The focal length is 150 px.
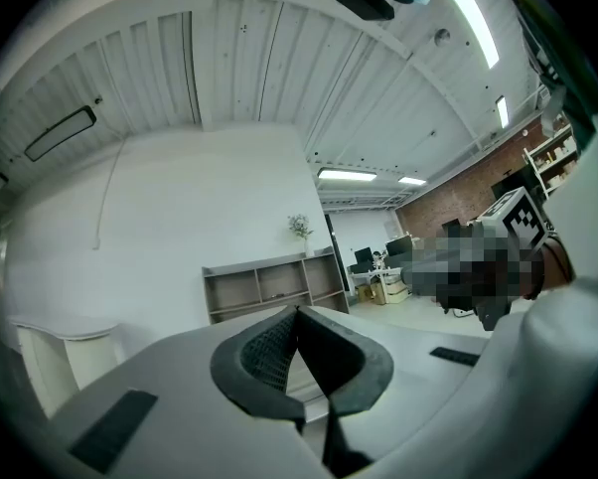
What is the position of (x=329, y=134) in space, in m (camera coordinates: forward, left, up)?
(1.985, -0.471, 1.603)

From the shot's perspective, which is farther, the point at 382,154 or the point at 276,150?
the point at 382,154

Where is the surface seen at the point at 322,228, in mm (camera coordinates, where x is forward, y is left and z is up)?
(1305, -206, 100)

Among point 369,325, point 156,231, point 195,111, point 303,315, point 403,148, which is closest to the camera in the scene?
point 369,325

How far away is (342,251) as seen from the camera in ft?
15.18

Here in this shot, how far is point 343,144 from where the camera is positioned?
7.373 ft

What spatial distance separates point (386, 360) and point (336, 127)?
8.345 feet

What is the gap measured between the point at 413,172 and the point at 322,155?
127.90 inches

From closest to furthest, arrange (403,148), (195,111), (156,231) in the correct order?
(156,231) → (195,111) → (403,148)

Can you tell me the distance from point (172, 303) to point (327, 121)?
8.538 ft

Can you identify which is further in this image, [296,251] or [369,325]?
[296,251]

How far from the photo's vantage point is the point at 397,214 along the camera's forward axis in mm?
5917

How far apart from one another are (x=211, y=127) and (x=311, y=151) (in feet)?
5.22

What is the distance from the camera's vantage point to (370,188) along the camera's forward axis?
404.8 cm

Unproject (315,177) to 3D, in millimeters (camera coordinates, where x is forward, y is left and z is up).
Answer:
(2970, -345, 1295)

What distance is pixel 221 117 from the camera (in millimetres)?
1305

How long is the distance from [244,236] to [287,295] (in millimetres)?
529

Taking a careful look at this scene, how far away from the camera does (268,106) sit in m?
1.36

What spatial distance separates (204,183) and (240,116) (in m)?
1.02

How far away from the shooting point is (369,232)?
5.20 m

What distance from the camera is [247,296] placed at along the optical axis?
0.97 m

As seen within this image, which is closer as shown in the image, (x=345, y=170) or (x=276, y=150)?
(x=276, y=150)

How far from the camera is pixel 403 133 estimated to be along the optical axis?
6.801ft
